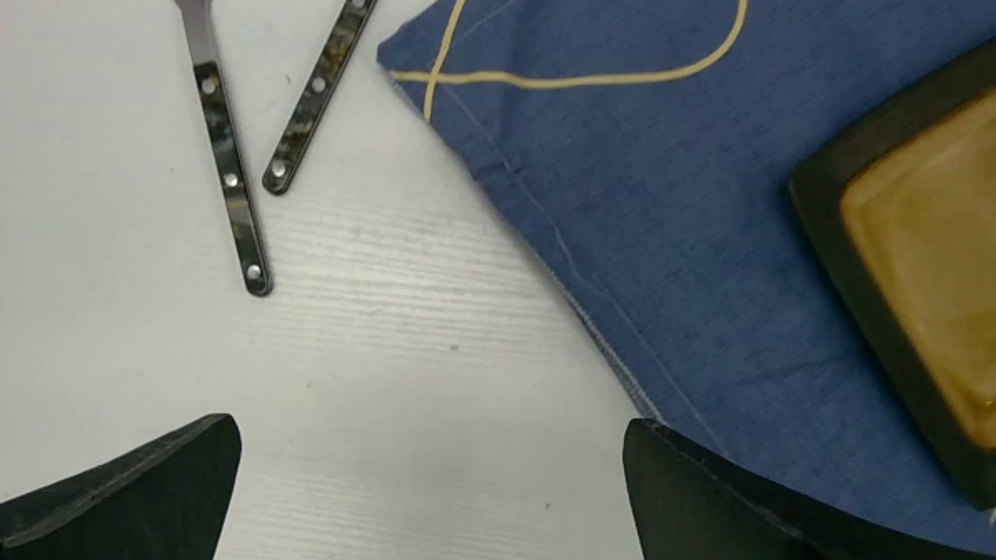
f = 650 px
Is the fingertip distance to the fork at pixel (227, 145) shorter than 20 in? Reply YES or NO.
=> YES
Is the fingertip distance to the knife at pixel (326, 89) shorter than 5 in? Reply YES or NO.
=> NO
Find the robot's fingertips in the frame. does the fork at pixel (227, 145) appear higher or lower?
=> higher
